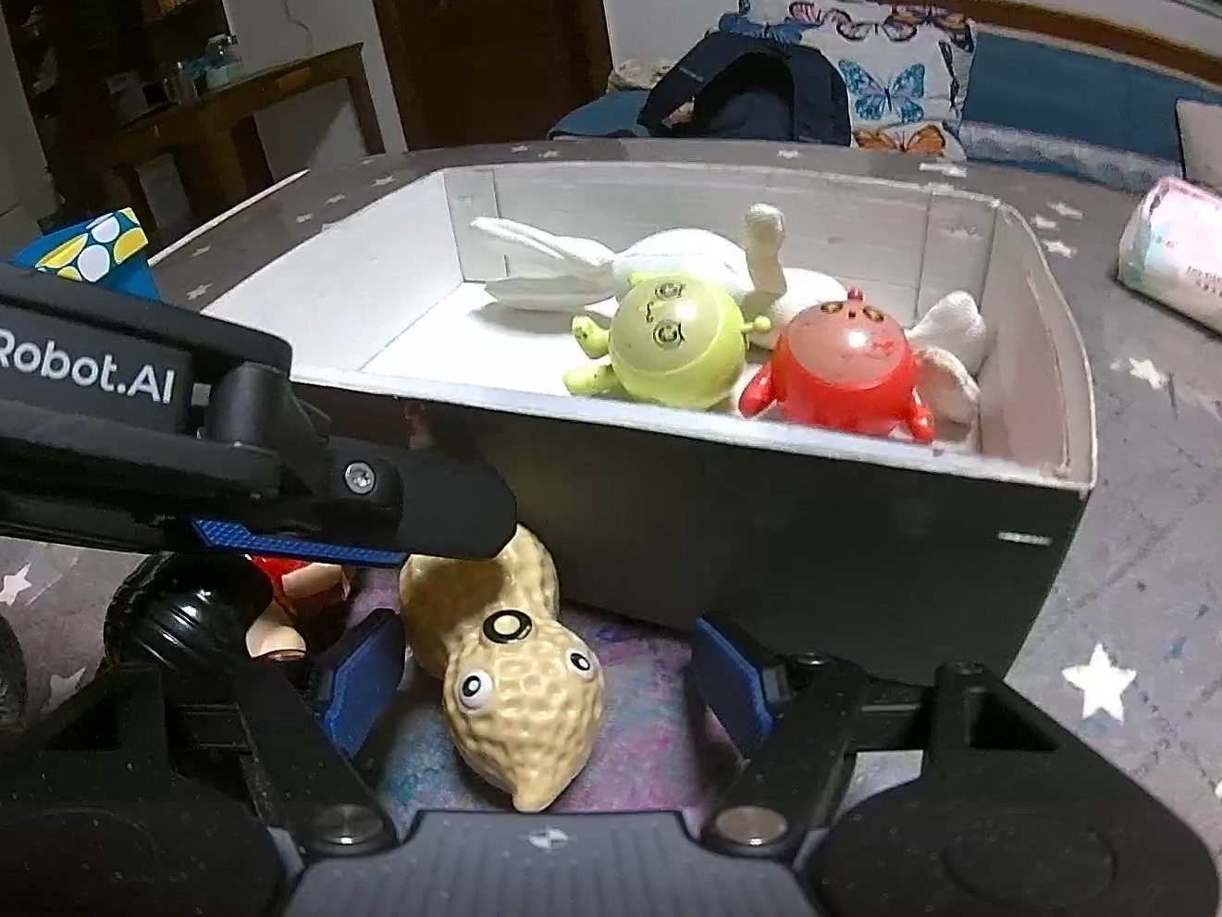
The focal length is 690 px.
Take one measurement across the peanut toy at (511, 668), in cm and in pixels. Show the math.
Actual size ≈ 3.0 cm
Opposite edges: (441, 699), (581, 638)
Size in the image = sqrt((581 - 441)^2 + (699 - 638)^2) = 153 px
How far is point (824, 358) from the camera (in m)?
0.195
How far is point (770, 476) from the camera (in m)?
0.131
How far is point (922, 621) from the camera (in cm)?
13.6
